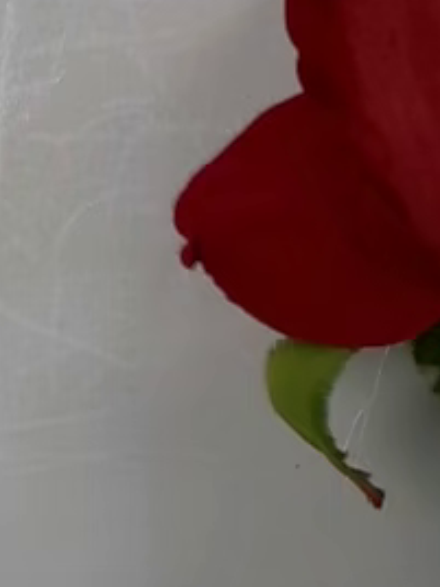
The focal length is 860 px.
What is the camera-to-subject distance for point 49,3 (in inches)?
4.47

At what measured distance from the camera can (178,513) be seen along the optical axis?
113mm

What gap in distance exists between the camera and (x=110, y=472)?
0.11 metres

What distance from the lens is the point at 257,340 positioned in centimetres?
11.2

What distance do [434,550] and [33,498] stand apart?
0.05 meters

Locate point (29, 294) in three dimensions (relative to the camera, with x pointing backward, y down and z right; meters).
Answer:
(-0.114, 0.000, -0.025)

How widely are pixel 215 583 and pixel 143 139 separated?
0.06 m

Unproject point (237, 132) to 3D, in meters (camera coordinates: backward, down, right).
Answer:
(-0.111, -0.021, 0.002)

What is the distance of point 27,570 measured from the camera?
0.12 metres

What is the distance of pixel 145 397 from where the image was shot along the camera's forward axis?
0.371 ft

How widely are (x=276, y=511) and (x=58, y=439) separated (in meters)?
0.03

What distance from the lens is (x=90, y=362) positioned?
114mm

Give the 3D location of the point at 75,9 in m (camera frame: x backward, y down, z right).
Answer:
(-0.113, -0.038, -0.019)

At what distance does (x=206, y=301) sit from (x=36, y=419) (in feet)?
0.09

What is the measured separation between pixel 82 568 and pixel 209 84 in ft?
0.22

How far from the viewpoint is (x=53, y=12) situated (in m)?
0.11

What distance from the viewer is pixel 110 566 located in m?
0.11
